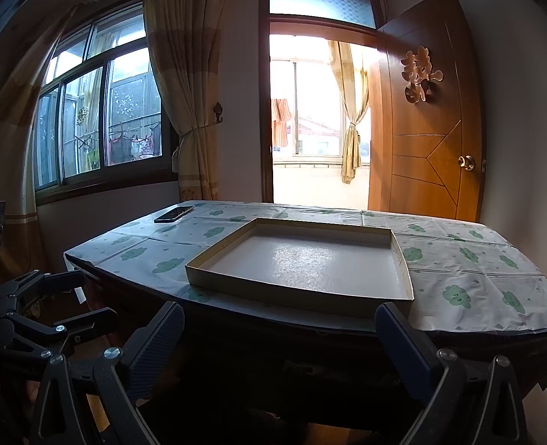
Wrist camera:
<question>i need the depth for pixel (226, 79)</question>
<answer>The scene depth at pixel (226, 79) is 1.007 m.</answer>
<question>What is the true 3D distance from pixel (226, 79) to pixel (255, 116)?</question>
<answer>The real-world distance between pixel (226, 79) and pixel (255, 116) is approximately 0.257 m.</answer>
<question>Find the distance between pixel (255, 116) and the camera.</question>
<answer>In this image, the depth of pixel (255, 116) is roughly 1.079 m.</answer>
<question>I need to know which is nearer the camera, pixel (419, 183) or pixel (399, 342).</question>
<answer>From the camera's viewpoint, the closer of pixel (419, 183) and pixel (399, 342) is pixel (399, 342).</answer>
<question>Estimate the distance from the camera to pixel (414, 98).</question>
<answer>Pixel (414, 98) lies at roughly 0.946 m from the camera.</answer>
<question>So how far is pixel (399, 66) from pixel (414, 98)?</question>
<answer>In the real scene, pixel (399, 66) and pixel (414, 98) are separated by 0.265 m, point to point.</answer>
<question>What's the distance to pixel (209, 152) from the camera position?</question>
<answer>Pixel (209, 152) sits 1.056 m from the camera.</answer>
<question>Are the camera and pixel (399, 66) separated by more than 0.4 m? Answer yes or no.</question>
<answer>Yes.</answer>
